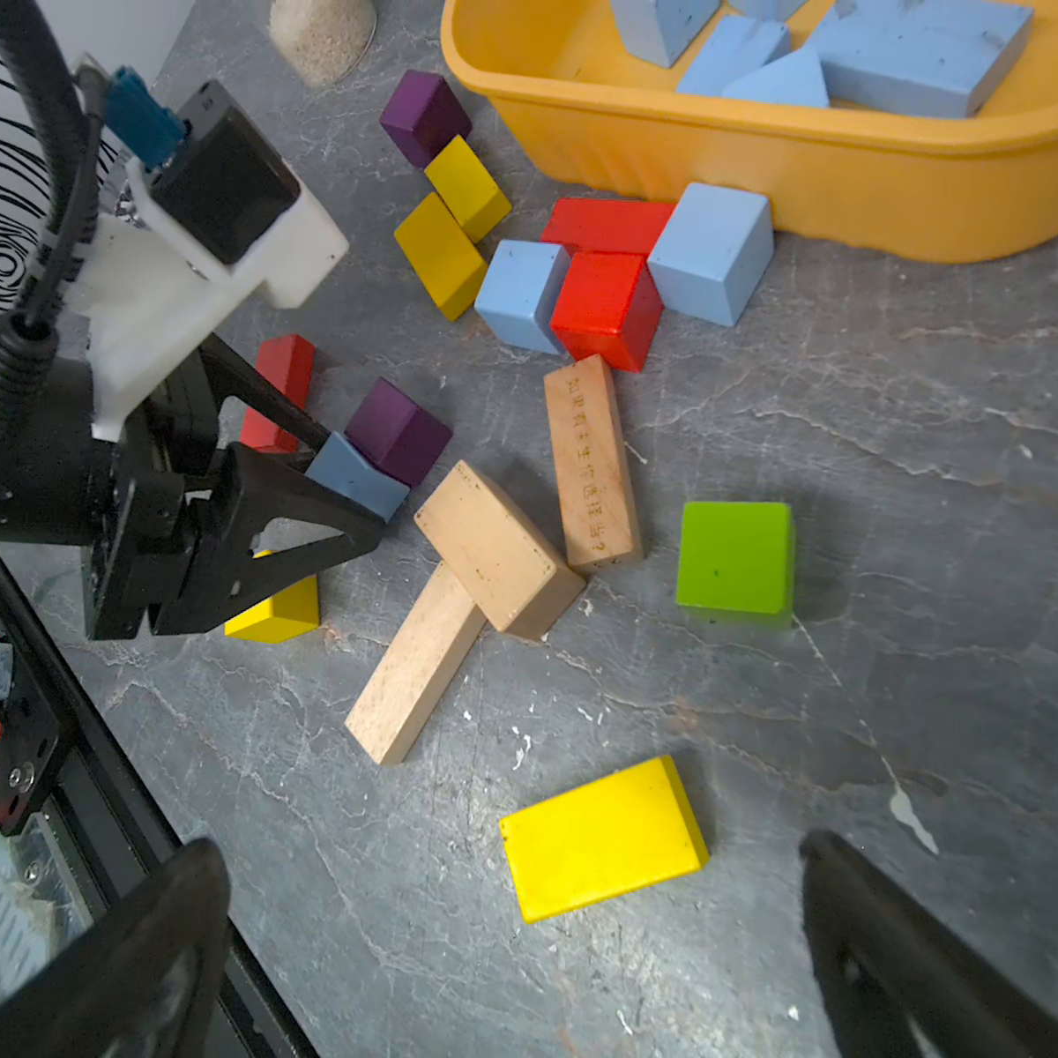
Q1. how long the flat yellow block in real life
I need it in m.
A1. 0.062 m

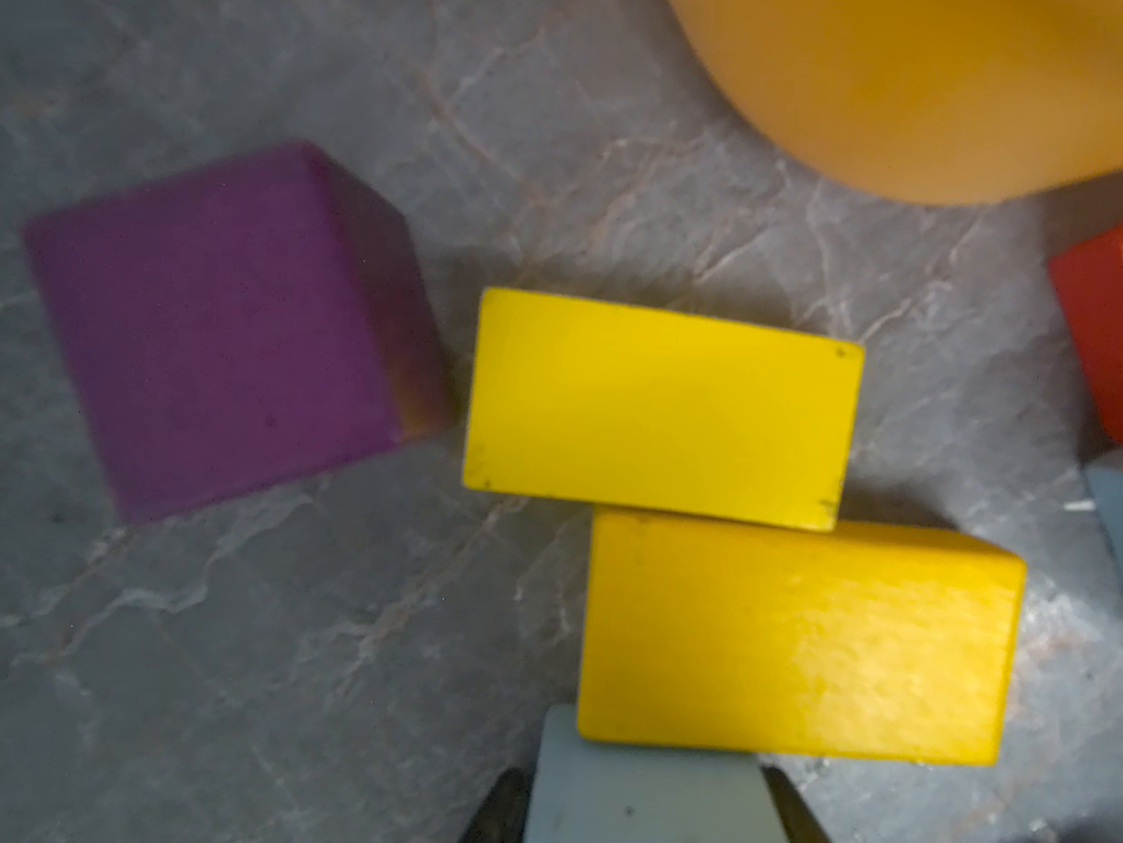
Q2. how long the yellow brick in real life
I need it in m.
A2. 0.059 m

